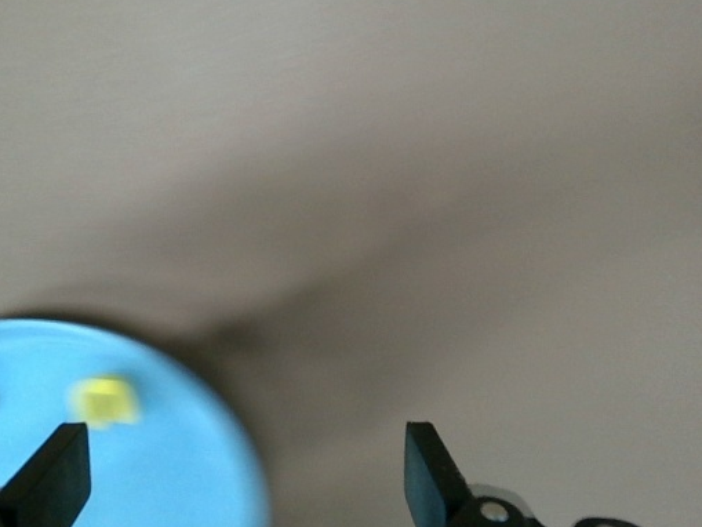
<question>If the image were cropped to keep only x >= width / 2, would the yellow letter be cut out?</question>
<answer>Yes.</answer>
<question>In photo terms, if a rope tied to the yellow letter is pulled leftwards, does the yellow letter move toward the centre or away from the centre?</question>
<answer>Away from the centre.</answer>
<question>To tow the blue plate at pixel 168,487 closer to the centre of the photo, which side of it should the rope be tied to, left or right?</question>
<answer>Right.</answer>
